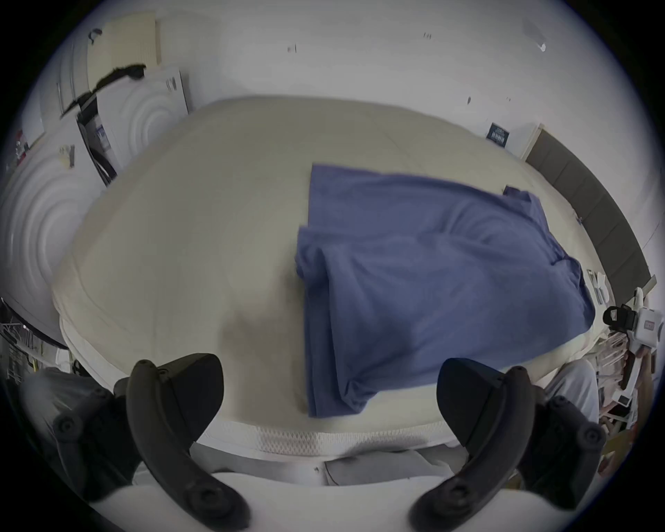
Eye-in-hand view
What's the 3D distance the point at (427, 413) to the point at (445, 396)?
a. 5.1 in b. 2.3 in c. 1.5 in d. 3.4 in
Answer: a. 5.1 in
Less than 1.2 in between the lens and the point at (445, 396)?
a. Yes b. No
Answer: b. No
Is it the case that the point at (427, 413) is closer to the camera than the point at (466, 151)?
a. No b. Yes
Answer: b. Yes
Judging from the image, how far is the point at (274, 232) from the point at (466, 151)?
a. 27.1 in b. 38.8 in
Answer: a. 27.1 in
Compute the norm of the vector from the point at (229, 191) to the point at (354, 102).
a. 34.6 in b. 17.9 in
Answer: a. 34.6 in
